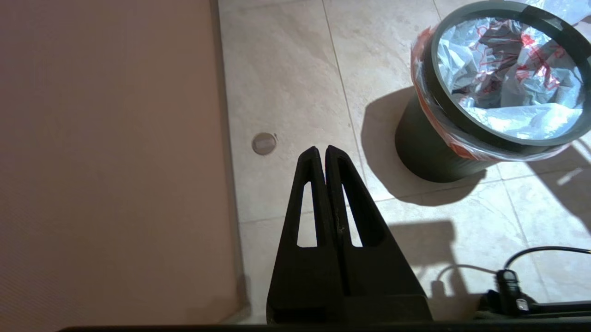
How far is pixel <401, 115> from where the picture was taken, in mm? Roughly 747 mm.
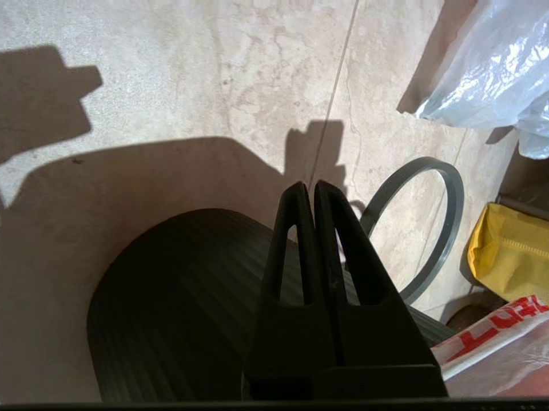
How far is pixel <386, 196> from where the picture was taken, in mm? Roughly 473 mm.
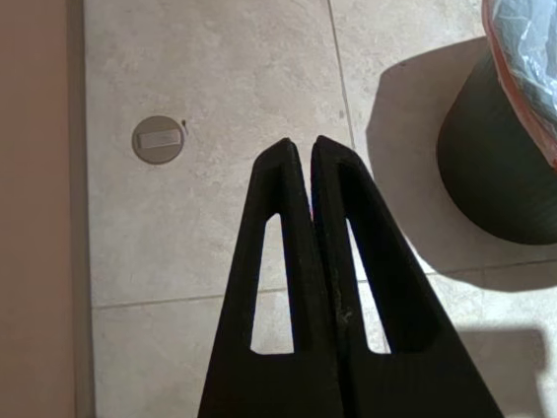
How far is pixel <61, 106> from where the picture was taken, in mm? Roughly 622 mm.
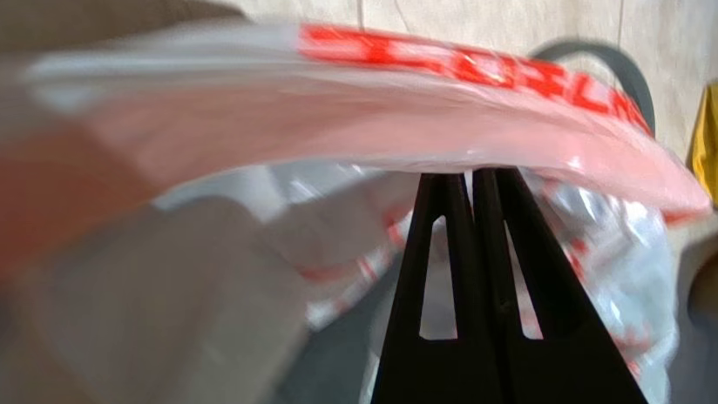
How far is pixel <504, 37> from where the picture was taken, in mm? Roughly 472 mm.
